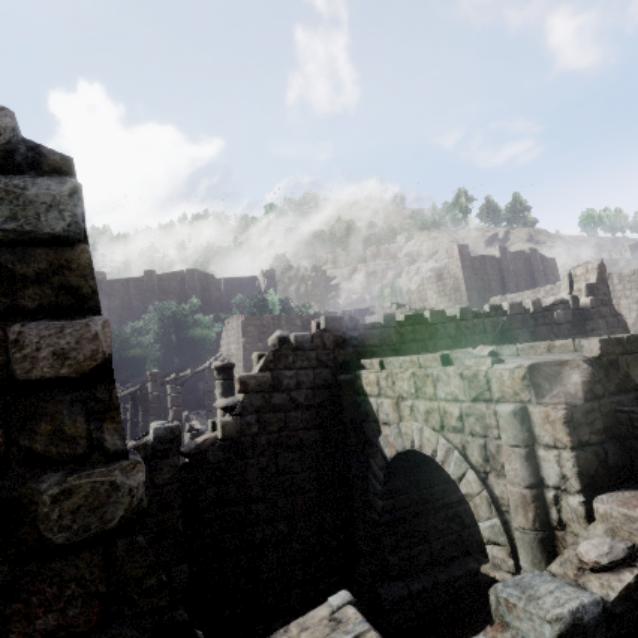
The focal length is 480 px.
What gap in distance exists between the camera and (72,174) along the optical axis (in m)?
3.17

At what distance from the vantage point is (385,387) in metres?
9.38

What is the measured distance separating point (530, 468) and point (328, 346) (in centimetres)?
529

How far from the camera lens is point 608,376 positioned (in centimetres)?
633

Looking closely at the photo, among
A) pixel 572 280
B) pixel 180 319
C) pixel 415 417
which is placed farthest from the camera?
pixel 180 319

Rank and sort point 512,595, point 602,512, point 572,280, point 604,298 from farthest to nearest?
1. point 572,280
2. point 604,298
3. point 602,512
4. point 512,595

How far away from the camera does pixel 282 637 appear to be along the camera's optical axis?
4.55 metres

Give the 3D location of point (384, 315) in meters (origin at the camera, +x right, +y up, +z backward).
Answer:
(1.55, 0.13, -11.54)

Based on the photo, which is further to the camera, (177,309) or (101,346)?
(177,309)

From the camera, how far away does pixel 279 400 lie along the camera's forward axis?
10.1 meters

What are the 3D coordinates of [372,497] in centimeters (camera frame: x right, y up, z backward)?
(106, -354, -1001)

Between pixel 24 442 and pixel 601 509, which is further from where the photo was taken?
pixel 601 509

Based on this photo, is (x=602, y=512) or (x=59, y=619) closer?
(x=59, y=619)

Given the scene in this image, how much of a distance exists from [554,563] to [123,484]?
4.57 m

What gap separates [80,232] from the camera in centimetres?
315

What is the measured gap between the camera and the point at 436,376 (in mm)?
7991

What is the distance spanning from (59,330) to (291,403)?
7516 mm

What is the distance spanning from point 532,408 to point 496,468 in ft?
3.87

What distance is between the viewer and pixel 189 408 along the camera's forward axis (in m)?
38.1

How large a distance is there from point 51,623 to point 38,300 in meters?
1.89

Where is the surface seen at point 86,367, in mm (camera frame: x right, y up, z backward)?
(-1484, -300, -3056)

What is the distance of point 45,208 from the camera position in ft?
9.97

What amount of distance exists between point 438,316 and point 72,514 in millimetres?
10459
